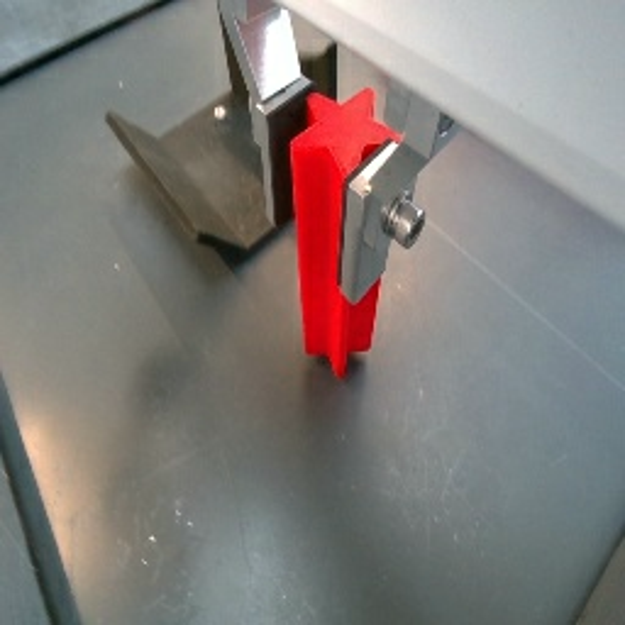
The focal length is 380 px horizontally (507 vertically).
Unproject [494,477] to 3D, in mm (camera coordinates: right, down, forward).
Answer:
(88, 58, 176)

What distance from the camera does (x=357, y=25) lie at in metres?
0.08

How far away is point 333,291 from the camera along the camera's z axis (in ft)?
0.55

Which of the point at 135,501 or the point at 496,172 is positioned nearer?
the point at 135,501

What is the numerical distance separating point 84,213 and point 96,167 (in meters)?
0.04

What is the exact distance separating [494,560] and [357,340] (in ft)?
0.30

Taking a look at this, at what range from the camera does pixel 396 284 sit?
0.746 ft

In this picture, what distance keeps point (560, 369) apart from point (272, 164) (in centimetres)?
16.8

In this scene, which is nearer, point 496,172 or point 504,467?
point 504,467

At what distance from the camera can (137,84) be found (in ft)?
1.12

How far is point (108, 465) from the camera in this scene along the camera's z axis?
0.619ft

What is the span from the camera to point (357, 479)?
0.18m

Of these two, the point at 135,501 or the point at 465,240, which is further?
the point at 465,240

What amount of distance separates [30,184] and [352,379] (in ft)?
0.88

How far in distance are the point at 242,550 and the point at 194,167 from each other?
19.8 cm

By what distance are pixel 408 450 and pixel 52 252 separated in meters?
0.25

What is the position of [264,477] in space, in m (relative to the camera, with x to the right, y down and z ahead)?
(-0.019, 0.059, 0.182)

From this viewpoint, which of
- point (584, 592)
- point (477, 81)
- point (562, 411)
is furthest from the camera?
point (562, 411)

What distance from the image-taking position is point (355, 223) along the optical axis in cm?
11.5

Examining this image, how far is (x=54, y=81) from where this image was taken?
35.1 cm

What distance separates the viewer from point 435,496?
6.83 inches

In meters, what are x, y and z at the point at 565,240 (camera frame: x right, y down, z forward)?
(0.162, -0.034, 0.235)

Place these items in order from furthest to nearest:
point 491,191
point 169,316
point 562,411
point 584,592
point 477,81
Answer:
point 491,191 → point 169,316 → point 562,411 → point 584,592 → point 477,81
